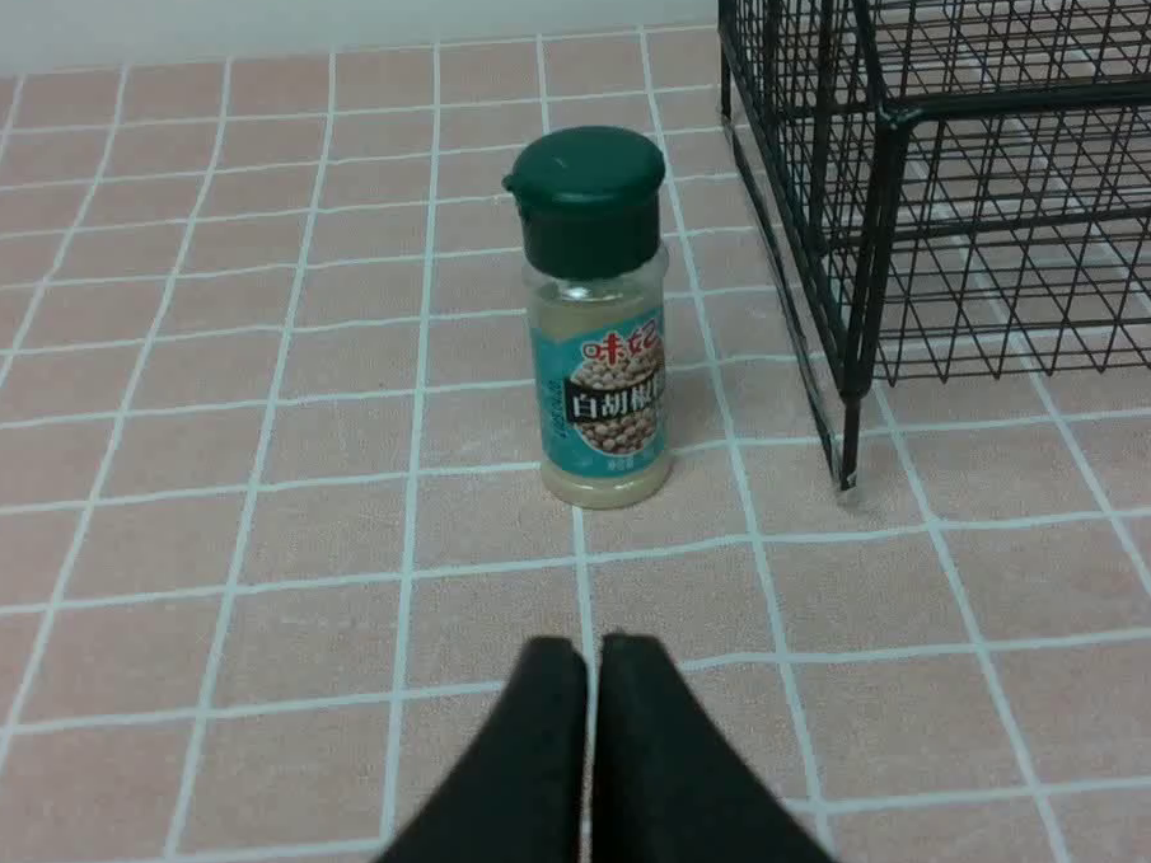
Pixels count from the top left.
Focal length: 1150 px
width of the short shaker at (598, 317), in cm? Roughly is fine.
3 cm.

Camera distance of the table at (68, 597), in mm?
311 mm.

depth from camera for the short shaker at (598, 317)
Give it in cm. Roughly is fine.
28 cm.

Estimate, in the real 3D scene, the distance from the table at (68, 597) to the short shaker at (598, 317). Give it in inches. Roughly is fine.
6 in.

